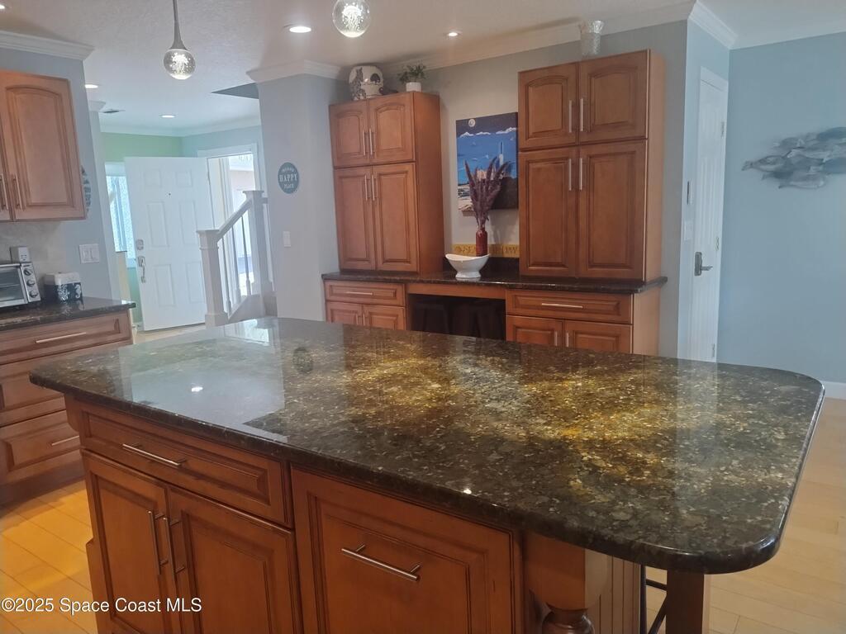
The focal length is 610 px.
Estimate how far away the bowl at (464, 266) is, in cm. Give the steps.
Edges: (445, 256), (488, 257)
True span: about 27.8 cm
Span in the image = sqrt((488 - 445)^2 + (257 - 256)^2) = 43 px
Distance from the camera = focal length * true span / span in the image = 610 * 27.8 / 43 = 394.4 cm
